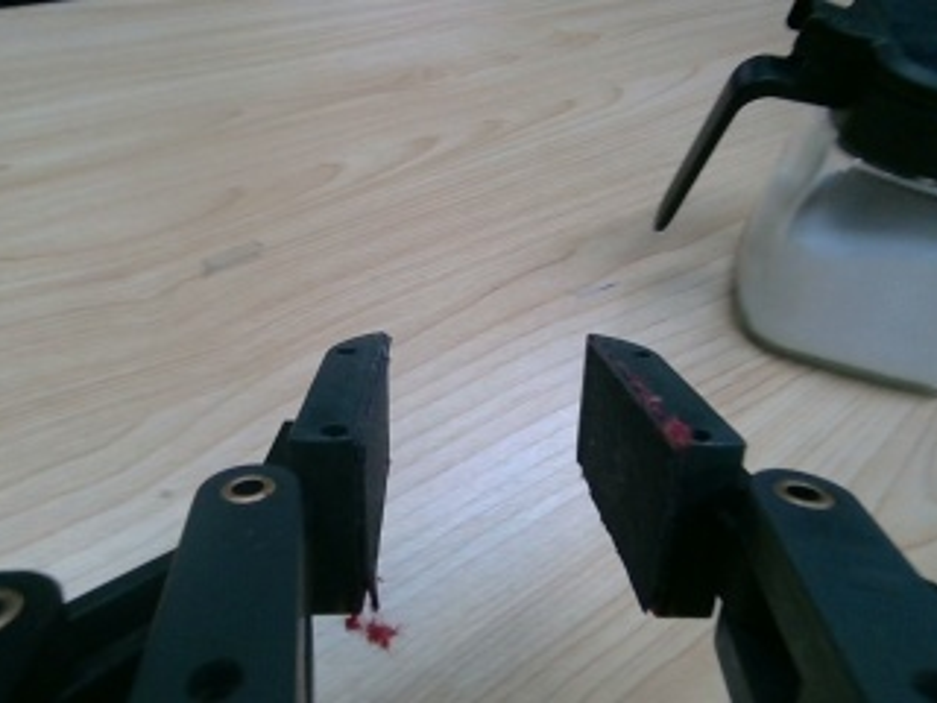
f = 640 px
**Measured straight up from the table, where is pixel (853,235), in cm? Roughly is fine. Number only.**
5

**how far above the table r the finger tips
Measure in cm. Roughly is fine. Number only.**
5

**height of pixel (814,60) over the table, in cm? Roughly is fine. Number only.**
8

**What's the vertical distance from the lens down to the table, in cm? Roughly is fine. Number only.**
14

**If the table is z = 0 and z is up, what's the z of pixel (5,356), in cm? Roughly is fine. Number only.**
0

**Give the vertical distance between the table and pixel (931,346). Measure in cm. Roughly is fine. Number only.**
2

